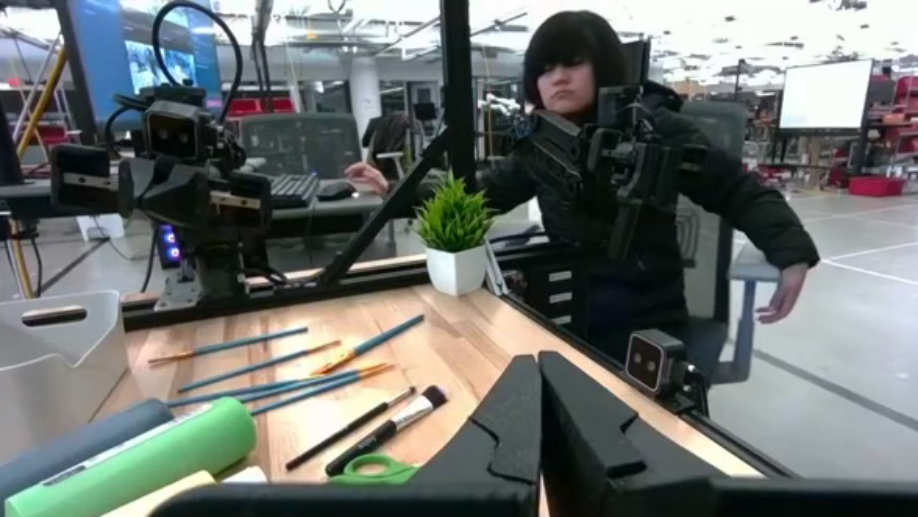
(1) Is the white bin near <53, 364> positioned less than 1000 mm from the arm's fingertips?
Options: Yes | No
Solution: Yes
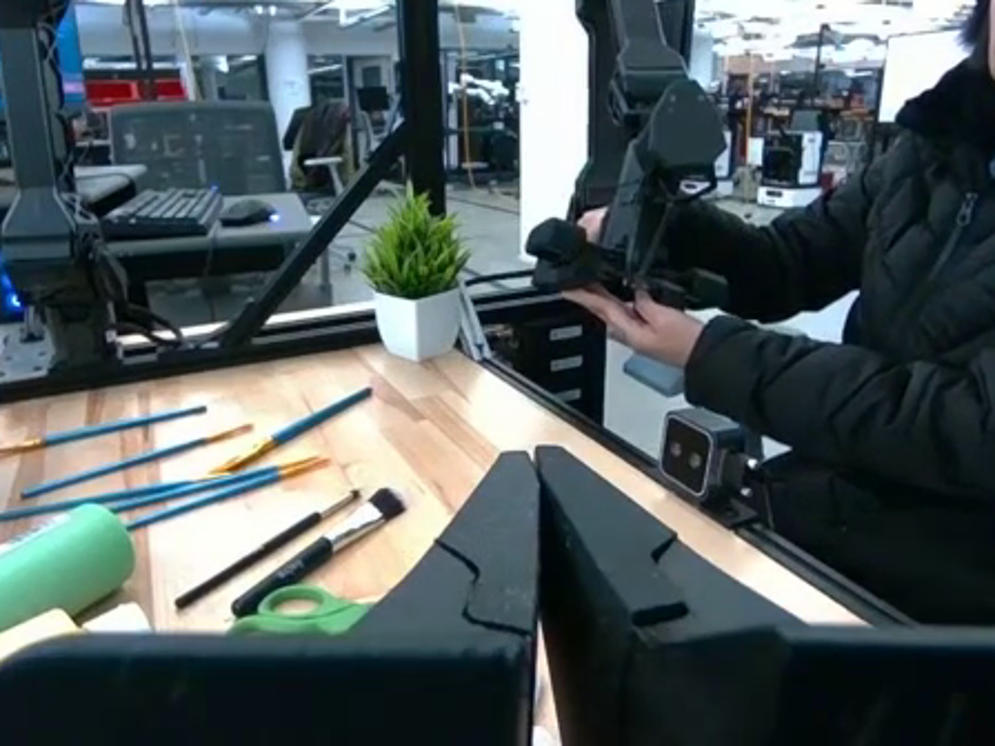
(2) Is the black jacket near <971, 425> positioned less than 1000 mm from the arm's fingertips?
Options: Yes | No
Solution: Yes
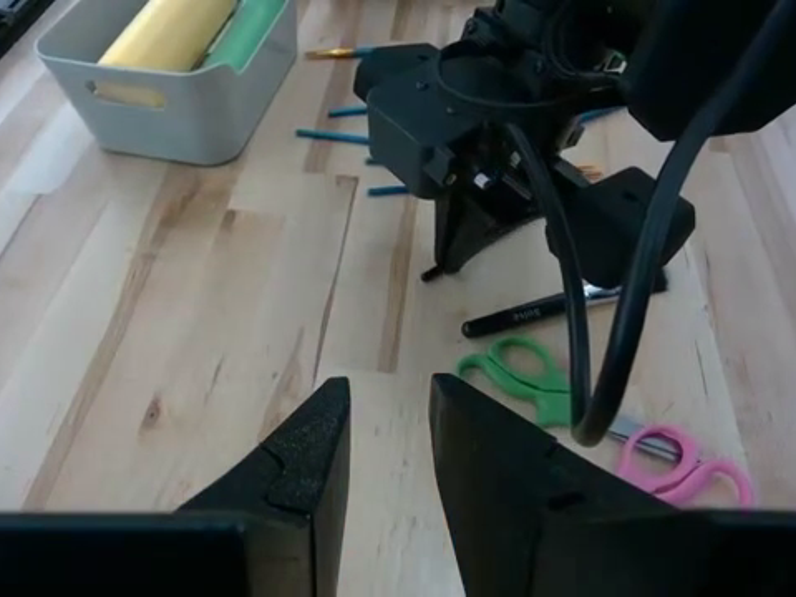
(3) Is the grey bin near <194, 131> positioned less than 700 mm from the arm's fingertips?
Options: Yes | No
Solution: Yes
